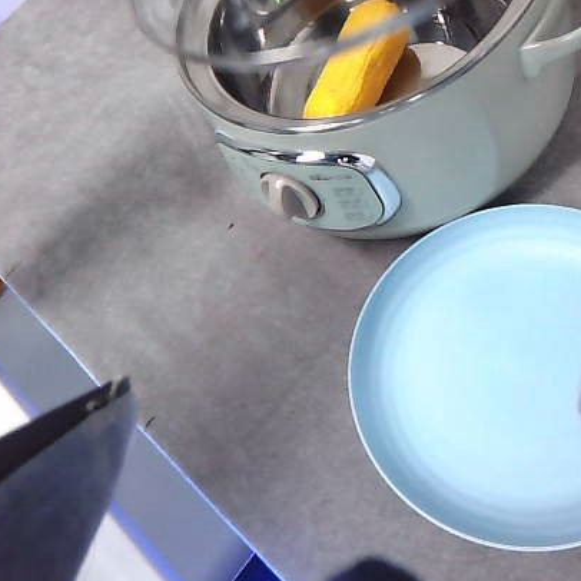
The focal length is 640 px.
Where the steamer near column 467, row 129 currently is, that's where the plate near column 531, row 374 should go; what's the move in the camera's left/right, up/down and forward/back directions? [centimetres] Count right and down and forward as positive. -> (-4.0, -13.8, -1.9)
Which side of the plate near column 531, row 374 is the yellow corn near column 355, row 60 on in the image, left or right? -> left
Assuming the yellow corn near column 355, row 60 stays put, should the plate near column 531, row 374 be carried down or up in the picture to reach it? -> up
